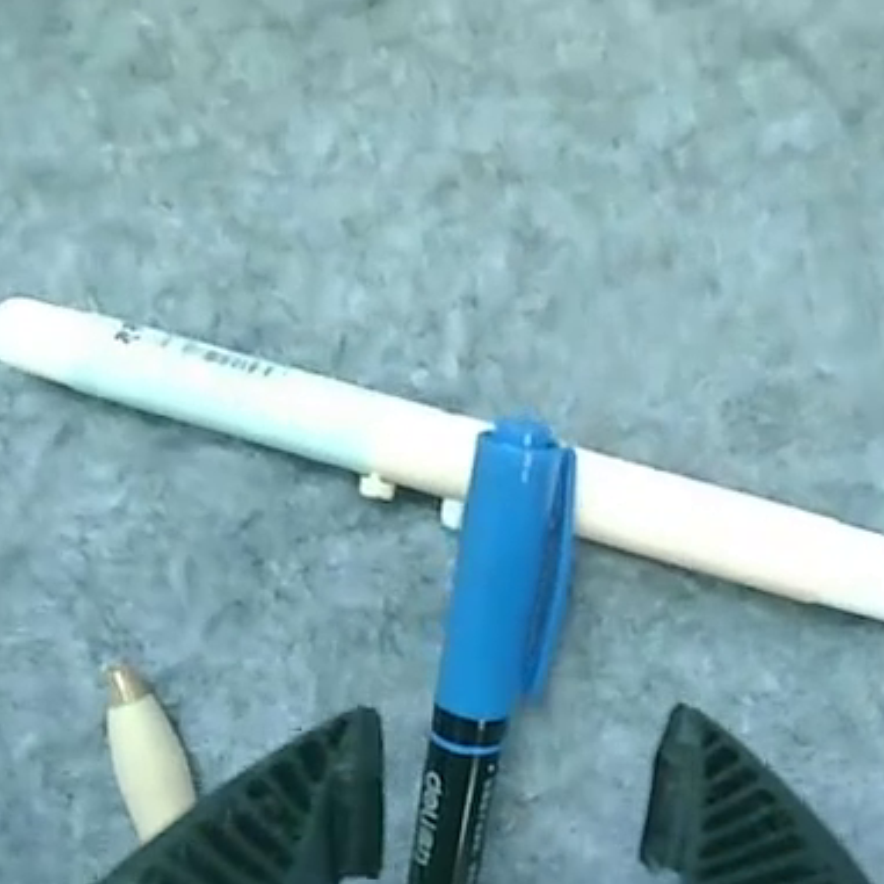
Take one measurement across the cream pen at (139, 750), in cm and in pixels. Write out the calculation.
Actual span ≈ 1.0 cm
Edge pixels: (113, 757), (180, 740)
Span in the image = √((180 − 113)² + (757 − 740)²) = 69 px
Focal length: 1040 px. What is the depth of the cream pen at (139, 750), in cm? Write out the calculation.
Depth = focal length × actual span ÷ span in the image = 1040 × 1.0 ÷ 69 = 15.1 cm
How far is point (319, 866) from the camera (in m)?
0.110
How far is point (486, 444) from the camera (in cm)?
13.6
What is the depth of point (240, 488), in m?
0.164
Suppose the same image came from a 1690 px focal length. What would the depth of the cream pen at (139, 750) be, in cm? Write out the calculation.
Depth = focal length × actual span ÷ span in the image = 1690 × 1.0 ÷ 69 = 24.5 cm
